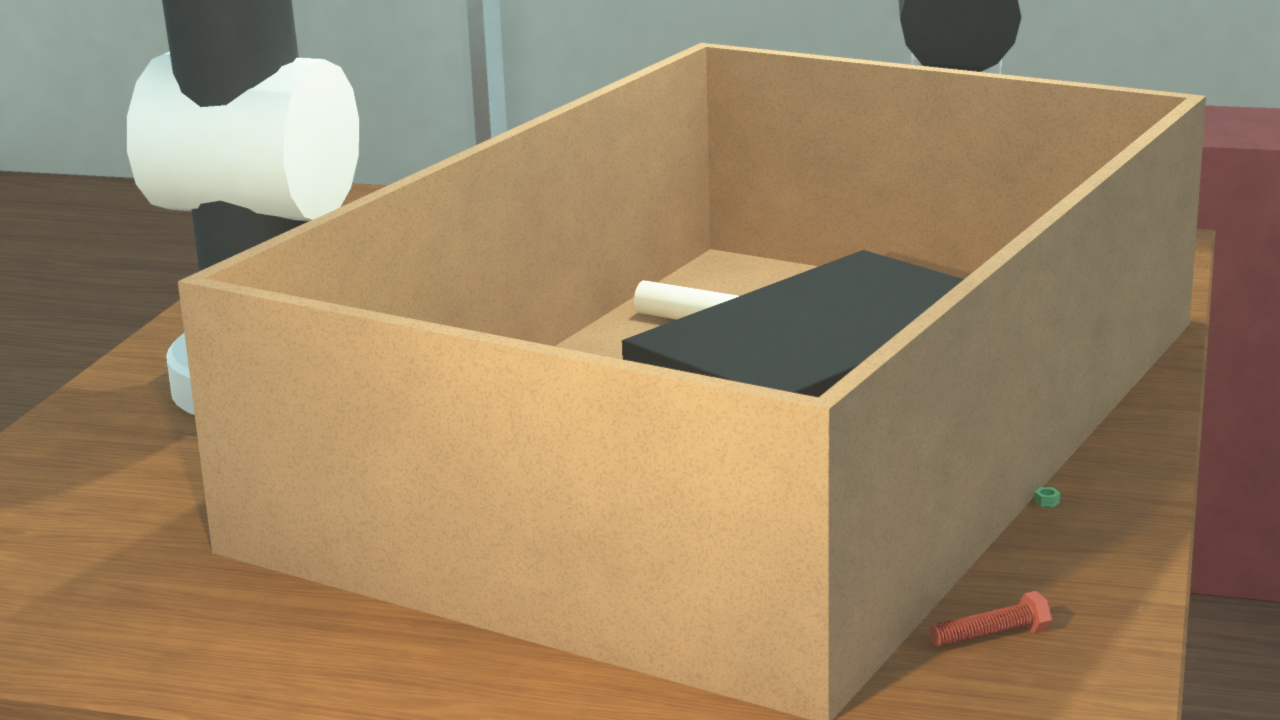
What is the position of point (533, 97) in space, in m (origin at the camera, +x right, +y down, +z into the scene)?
(-0.241, -0.595, 4.661)

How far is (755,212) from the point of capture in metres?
1.634

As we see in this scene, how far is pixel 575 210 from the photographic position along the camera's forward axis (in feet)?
4.847

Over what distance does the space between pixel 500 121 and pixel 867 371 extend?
144.61 inches

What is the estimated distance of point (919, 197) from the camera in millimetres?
1555

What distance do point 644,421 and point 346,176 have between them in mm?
456

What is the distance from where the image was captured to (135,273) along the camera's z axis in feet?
14.347

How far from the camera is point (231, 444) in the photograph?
1168 millimetres

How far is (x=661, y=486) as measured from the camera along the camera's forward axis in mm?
1018

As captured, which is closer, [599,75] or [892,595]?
[892,595]

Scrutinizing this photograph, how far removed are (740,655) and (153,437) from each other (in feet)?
1.679

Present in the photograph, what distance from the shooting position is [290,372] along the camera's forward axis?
1.123 meters

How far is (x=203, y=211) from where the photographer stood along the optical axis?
135.9 cm

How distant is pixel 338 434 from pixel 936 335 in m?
0.327

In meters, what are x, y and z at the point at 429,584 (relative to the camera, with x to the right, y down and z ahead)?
(-0.115, 0.123, 1.125)

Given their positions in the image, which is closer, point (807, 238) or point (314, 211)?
point (314, 211)

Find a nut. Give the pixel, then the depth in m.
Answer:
(1047,497), 1.225 m

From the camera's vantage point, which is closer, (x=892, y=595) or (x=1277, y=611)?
(x=892, y=595)
